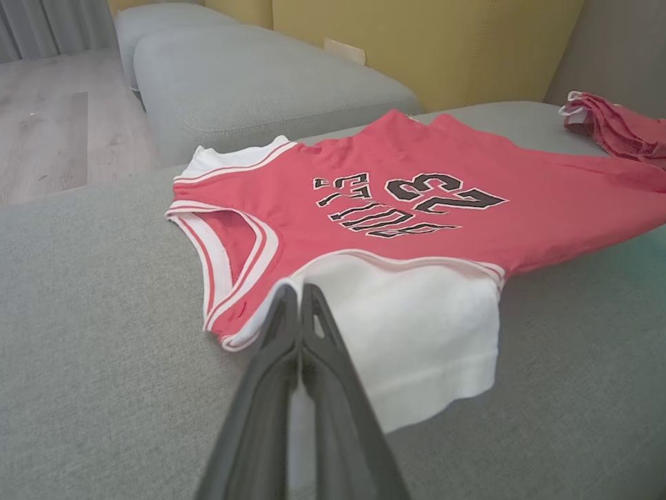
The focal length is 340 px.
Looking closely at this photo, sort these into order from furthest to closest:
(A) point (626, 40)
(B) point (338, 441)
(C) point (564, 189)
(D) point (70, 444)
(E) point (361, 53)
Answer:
(E) point (361, 53)
(A) point (626, 40)
(C) point (564, 189)
(D) point (70, 444)
(B) point (338, 441)

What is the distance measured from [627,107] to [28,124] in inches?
87.54

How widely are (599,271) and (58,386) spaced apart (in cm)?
41.8

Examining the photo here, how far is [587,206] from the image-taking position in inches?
12.57

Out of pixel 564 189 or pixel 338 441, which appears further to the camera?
pixel 564 189

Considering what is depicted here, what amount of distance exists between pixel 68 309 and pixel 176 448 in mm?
142

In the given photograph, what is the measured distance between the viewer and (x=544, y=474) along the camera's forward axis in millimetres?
192

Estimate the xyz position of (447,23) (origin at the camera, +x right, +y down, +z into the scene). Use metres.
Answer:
(0.242, -0.483, 0.759)

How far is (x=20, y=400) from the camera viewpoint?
0.178 metres

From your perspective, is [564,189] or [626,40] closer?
[564,189]

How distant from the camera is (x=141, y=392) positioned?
189 millimetres

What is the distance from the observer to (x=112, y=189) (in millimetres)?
374

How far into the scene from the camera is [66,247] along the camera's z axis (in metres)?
0.282

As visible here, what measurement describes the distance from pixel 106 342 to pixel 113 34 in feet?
12.058

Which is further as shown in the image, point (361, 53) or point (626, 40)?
point (361, 53)

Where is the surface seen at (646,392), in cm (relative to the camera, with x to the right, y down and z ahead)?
(21.3, 9.7, 23.7)

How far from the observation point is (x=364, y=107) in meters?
0.734

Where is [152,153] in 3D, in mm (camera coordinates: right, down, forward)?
(-694, -373, 1252)

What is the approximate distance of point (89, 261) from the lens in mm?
268

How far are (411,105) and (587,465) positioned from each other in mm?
760

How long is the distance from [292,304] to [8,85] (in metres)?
3.040

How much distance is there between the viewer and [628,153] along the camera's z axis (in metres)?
0.463

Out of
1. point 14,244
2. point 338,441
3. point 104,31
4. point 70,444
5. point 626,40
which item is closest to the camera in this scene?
point 338,441
